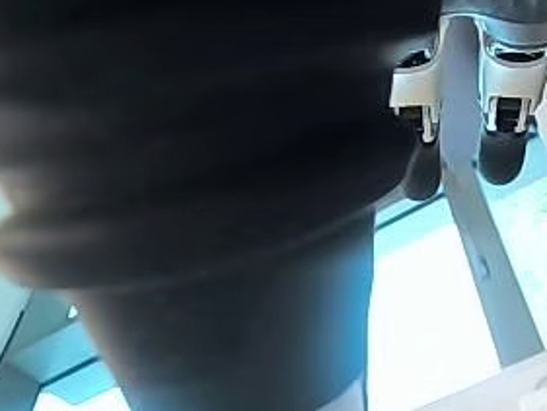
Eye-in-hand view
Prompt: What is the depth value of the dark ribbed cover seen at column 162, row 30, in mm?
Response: 57 mm.

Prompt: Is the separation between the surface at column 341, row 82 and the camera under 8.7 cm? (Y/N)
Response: Y.

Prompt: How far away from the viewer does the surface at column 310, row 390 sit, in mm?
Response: 65 mm.

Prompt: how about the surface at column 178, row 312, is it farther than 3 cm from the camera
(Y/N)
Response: Y.

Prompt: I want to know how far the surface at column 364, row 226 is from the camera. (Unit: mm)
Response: 66 mm.

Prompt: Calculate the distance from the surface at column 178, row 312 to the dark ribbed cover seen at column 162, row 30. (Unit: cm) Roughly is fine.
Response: 3 cm.

